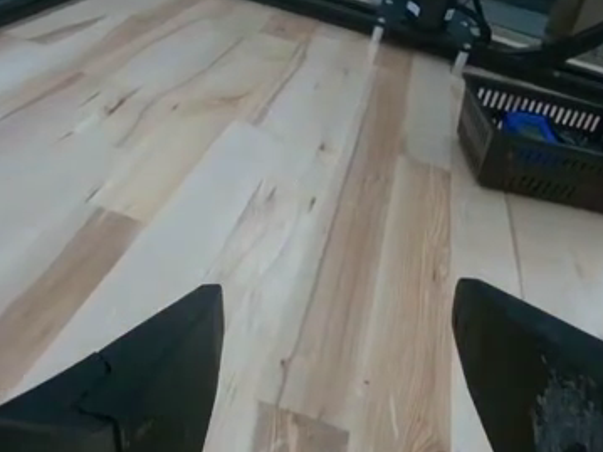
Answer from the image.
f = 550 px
Question: what is distance of pixel 319,291 to the camera
A. 98 cm
B. 54 cm
C. 30 cm
Answer: C

Question: Is pixel 79,118 in front of pixel 565,355, as seen from the camera?
A. Yes
B. No
Answer: B

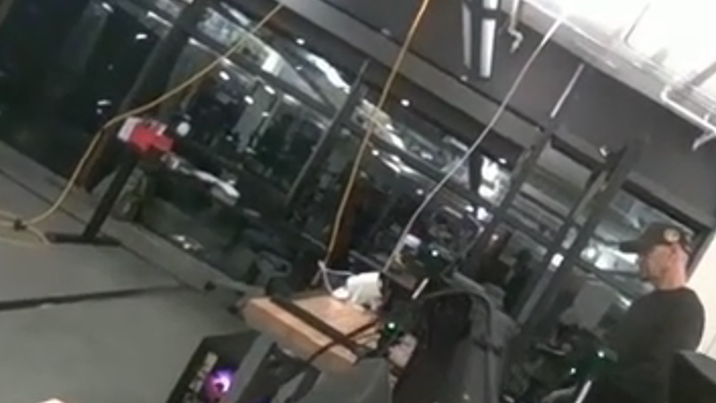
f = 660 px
Question: what is distance of pixel 354,13 to the camera
A. 733 cm
B. 513 cm
Answer: B

